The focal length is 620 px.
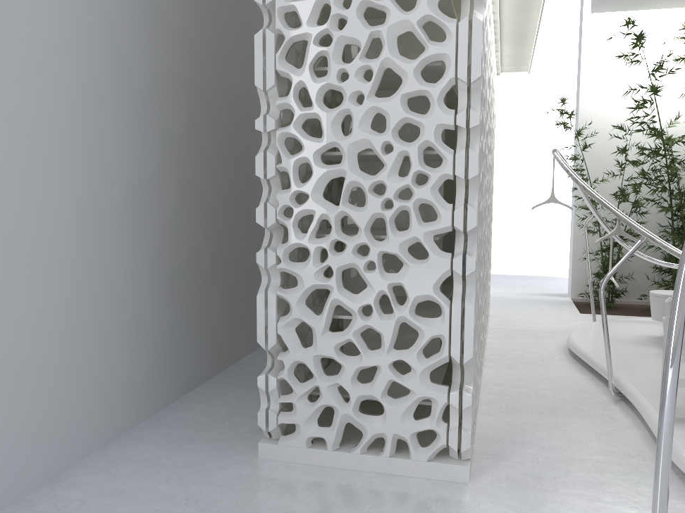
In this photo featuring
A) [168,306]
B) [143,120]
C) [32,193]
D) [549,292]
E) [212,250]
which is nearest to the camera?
[32,193]

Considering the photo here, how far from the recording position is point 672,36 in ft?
29.4

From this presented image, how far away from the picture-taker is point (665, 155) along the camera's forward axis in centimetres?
844

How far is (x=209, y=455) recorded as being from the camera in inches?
151

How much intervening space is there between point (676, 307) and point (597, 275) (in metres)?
7.13

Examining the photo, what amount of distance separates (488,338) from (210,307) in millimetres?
3237

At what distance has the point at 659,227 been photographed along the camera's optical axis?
9.24 meters

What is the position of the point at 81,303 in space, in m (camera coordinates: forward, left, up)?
(3.70, 1.55, -0.28)

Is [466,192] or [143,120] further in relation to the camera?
[143,120]

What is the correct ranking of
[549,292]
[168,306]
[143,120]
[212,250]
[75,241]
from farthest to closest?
[549,292] → [212,250] → [168,306] → [143,120] → [75,241]

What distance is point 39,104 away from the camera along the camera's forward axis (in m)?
3.32

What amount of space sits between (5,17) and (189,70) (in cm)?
188

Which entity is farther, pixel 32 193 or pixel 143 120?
pixel 143 120

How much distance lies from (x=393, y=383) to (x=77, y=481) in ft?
6.30

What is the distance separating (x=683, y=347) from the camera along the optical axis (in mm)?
5692

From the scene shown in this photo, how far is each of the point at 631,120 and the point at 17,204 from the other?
796 centimetres

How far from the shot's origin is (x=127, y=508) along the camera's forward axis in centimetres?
319

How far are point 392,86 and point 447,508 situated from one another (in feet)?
8.56

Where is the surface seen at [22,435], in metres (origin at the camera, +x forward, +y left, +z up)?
(3.28, 1.68, -0.94)

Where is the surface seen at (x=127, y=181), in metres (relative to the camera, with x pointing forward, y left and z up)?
(4.12, 1.42, 0.50)

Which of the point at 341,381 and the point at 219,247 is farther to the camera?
the point at 219,247

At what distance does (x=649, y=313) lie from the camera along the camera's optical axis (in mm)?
8704

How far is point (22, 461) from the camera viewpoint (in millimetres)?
3276
